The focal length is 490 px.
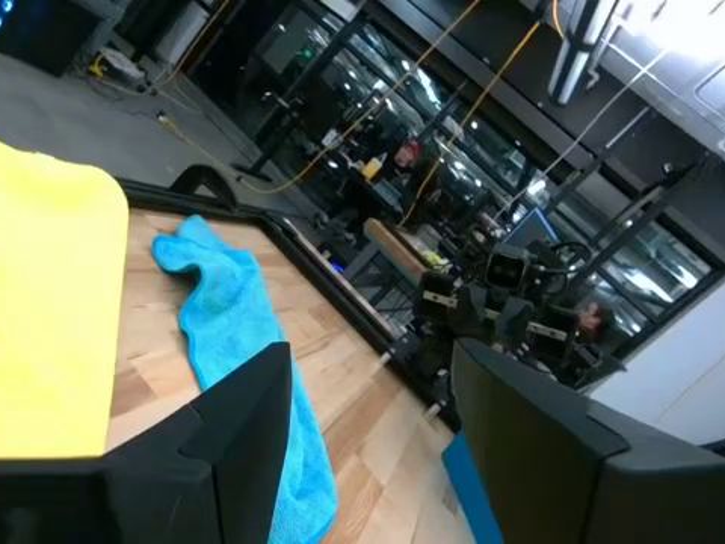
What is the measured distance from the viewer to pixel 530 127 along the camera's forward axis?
171.32 inches

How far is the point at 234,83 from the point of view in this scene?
473.2 centimetres

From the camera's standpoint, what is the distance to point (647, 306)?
13.306ft

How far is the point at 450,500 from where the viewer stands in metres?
0.57

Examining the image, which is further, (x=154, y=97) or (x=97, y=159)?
(x=154, y=97)

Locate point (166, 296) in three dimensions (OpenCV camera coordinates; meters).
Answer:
(-0.187, 0.024, 0.452)

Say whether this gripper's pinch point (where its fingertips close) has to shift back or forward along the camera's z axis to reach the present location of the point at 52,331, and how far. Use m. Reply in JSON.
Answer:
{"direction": "forward", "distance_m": 0.193}

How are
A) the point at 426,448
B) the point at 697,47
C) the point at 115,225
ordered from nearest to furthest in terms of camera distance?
1. the point at 115,225
2. the point at 426,448
3. the point at 697,47

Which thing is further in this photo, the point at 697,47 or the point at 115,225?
the point at 697,47

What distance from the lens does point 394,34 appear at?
446.0 cm

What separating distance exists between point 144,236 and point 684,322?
172.46 inches

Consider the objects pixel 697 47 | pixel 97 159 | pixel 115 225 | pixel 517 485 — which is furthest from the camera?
pixel 697 47

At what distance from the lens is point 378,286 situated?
2.88 meters

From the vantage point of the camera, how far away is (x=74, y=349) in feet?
1.01

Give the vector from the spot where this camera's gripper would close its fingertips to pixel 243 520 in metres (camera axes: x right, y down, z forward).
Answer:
(-0.018, 0.015, -0.043)

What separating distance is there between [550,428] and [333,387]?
0.52 m

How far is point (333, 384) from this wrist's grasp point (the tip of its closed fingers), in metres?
0.48

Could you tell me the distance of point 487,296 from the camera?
0.62 meters

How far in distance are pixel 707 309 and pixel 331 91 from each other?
3552 millimetres

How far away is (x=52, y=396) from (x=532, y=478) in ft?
0.93

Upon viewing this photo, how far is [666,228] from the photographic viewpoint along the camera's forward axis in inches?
160.49

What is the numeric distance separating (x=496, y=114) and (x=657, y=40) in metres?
1.22

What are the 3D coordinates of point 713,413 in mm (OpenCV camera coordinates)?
(2595, 1050, 3798)

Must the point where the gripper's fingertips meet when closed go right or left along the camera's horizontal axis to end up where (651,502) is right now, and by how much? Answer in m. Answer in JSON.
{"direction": "right", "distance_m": 0.028}

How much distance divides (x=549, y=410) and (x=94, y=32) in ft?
13.52

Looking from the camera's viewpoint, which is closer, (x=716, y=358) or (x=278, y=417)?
(x=278, y=417)

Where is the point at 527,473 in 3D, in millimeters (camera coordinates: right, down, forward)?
(25, 31, 76)
